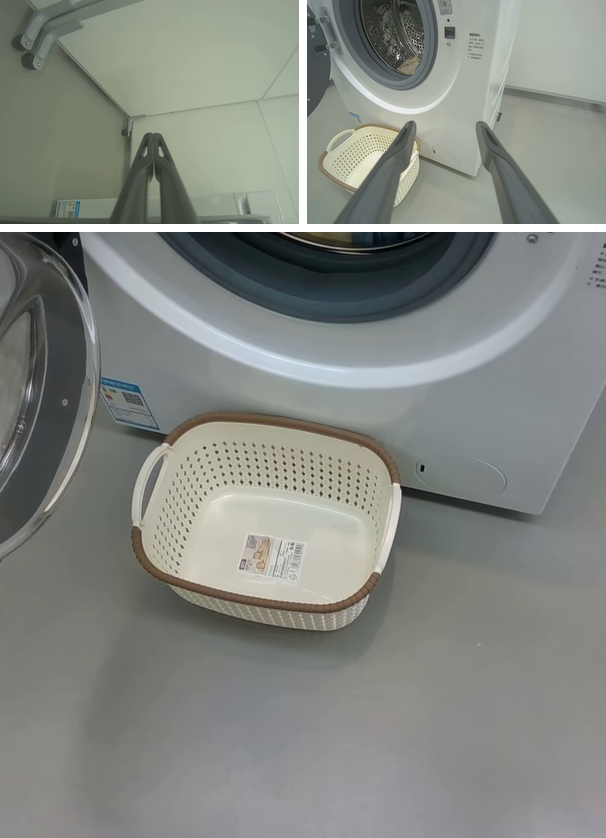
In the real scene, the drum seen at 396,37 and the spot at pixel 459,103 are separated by 486 mm, point to point.
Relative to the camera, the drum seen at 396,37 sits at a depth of 662 mm.
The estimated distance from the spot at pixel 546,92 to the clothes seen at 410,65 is 790 mm.
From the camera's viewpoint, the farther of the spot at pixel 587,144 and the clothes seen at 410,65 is the spot at pixel 587,144.
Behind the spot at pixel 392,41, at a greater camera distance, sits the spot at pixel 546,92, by 311 mm.
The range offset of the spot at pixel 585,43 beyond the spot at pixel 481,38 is 468 mm.
